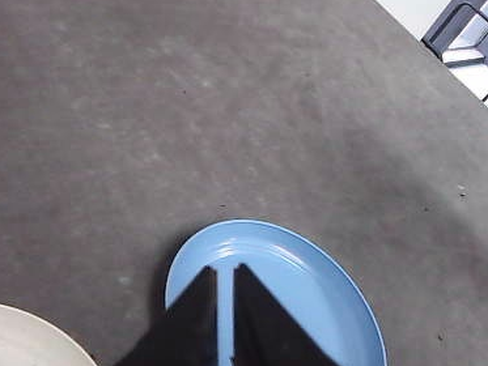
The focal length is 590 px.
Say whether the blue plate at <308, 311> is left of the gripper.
no
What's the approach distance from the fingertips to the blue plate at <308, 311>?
0.341 meters
